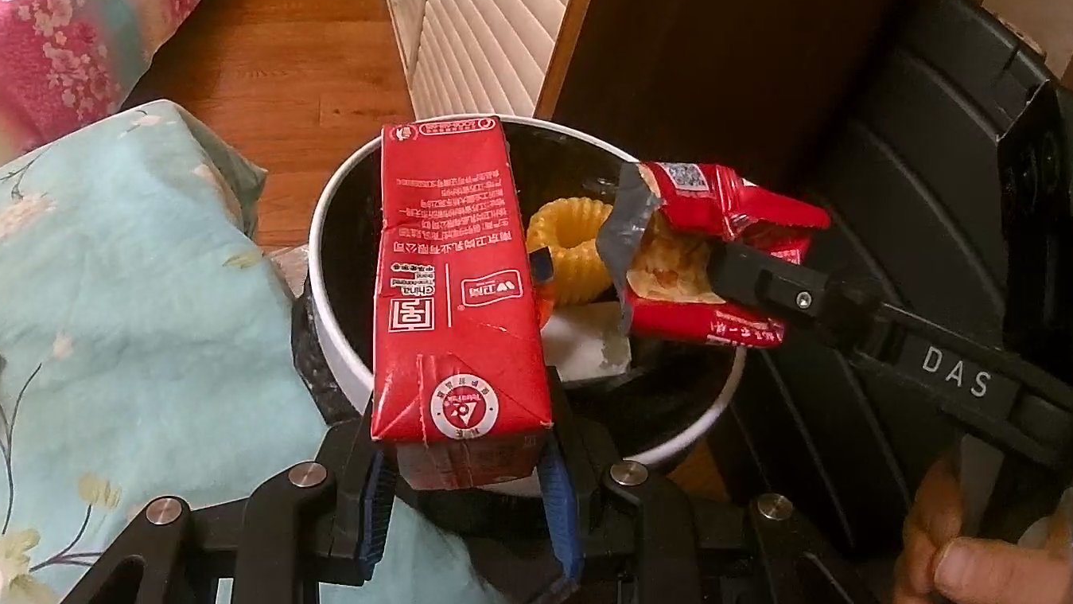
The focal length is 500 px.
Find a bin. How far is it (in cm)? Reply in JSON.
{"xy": [333, 223], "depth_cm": 19.5}
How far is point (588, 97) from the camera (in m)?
0.398
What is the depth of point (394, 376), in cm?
8.4
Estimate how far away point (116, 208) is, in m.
0.206
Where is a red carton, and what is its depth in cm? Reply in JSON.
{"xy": [456, 287], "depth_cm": 9.3}
